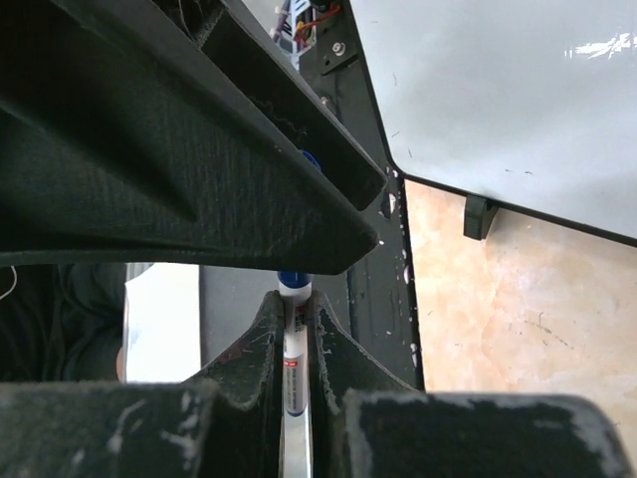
Subtracting the depth of the whiteboard @ x=577, y=130 from that of the tabletop @ x=586, y=340 gives 4.8 centimeters.
Comparing how far pixel x=161, y=268 and pixel x=454, y=281 are from the camera, the nearer is pixel x=454, y=281.
From the viewpoint of this photo, pixel x=303, y=54 is 49.1 centimeters away.
From the viewpoint of this photo, pixel x=43, y=197 is 8.4 centimeters away.
From the look of it, pixel x=536, y=20 is 19.5 centimeters from the camera.
Depth-wise, of pixel x=65, y=49 and pixel x=119, y=356, the nearer is pixel x=65, y=49.
Going straight from the whiteboard @ x=577, y=130 to pixel x=536, y=20 covers 5.7 centimeters.
